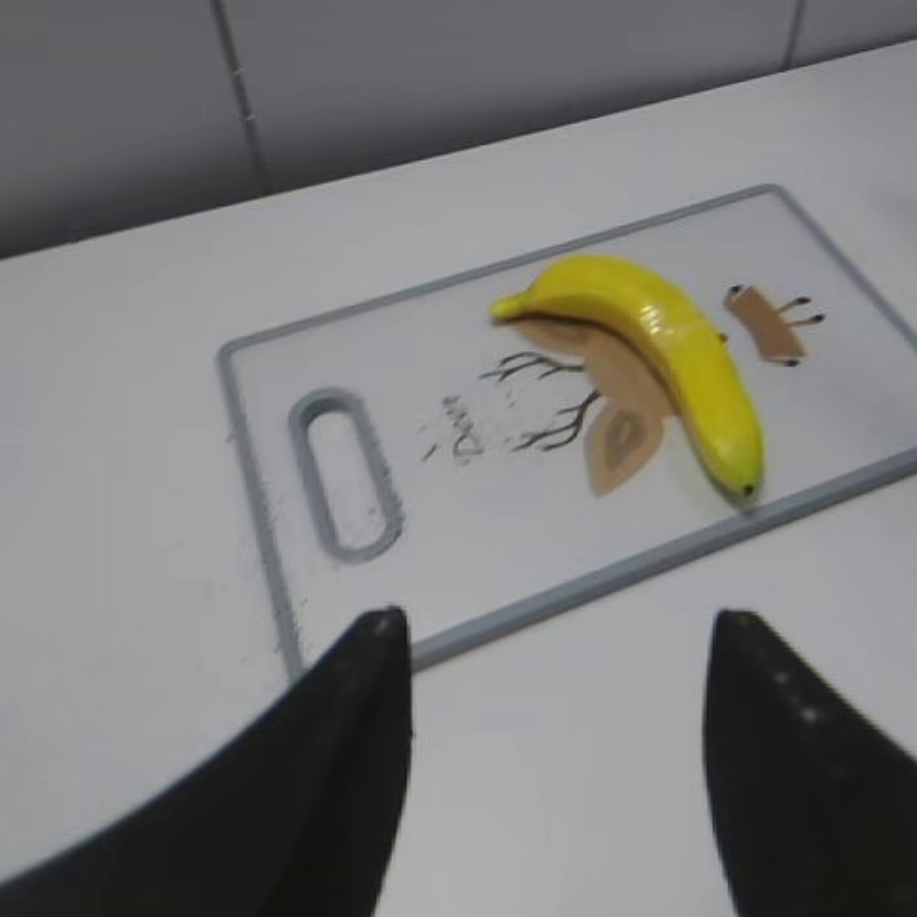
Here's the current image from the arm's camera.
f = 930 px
Q1. Which half, top or bottom, does the banana occupy after the frame is given a three-quarter turn anticlockwise?
A1. Bottom

Q2. Which way should the camera pan to push the banana further from the centre of the view, left or right?
A2. Left

